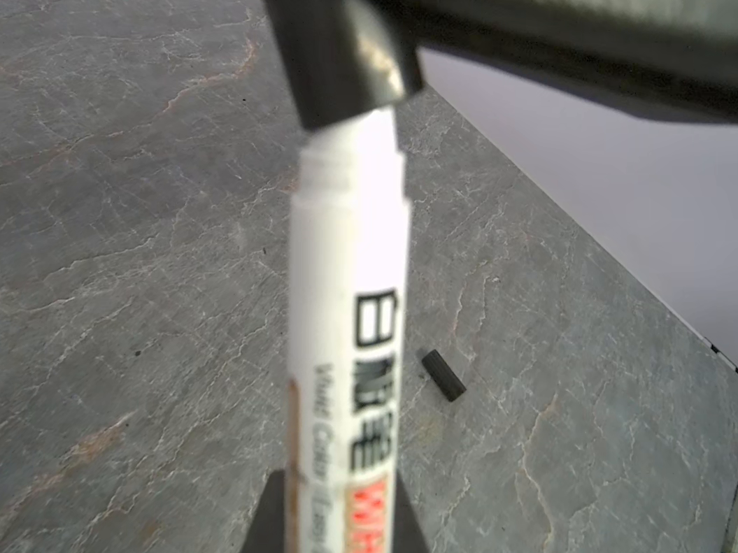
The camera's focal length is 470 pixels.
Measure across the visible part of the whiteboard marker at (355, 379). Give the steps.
Actual size ≈ 1.2 cm
Opposite edges: (290, 378), (400, 381)
Size in the image = √((400 − 290)² + (381 − 378)²) = 110 px
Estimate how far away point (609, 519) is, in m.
0.32
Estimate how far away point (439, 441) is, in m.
0.31
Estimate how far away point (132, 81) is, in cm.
43.0
